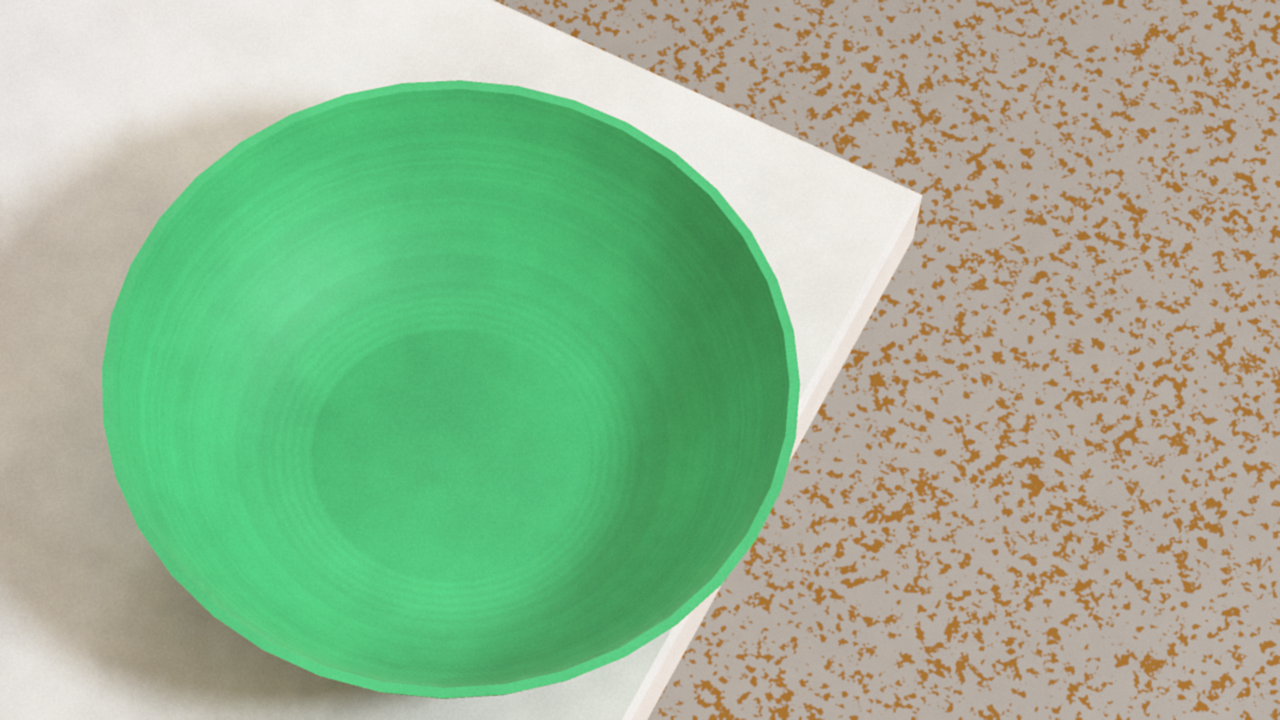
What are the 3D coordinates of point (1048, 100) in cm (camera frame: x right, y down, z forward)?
(23.1, -14.6, 224.1)

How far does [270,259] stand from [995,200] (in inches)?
43.32

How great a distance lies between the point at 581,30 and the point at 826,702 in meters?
0.430

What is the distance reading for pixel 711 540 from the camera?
1.107 metres

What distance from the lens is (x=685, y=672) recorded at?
2066mm

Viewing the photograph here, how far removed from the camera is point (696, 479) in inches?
44.47

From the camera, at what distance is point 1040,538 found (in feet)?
6.927

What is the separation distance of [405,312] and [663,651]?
0.424ft

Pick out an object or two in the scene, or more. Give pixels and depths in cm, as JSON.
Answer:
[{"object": "bowl", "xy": [450, 389], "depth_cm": 115.6}]

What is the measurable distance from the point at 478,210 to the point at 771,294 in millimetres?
100

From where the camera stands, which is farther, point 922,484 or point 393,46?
point 922,484

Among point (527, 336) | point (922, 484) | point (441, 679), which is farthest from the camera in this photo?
point (922, 484)

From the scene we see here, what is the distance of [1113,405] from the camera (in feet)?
7.057

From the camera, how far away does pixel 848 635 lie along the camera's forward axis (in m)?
2.080

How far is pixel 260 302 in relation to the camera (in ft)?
3.779

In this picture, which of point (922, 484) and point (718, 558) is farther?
point (922, 484)

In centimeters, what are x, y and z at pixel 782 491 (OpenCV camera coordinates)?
(7.6, 7.0, 211.8)

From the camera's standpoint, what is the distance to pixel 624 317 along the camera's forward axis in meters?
1.160
